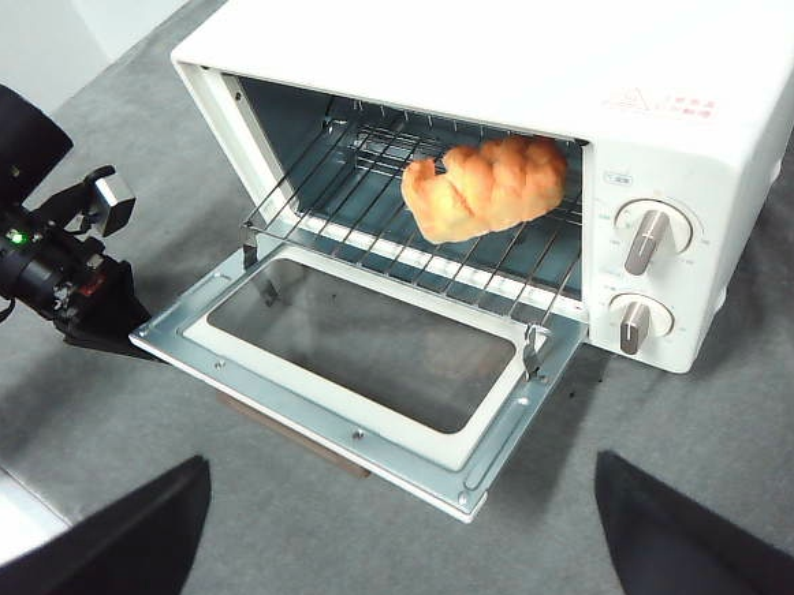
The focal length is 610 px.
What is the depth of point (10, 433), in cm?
52.8
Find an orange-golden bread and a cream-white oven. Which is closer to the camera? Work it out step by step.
Orange-golden bread: pixel (487, 186), depth ≈ 38.7 cm
Cream-white oven: pixel (500, 56), depth ≈ 33.2 cm
Compare the depths: 33.2 < 38.7
Closer to the camera: cream-white oven
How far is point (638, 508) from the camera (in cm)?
10.1
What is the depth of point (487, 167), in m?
0.388
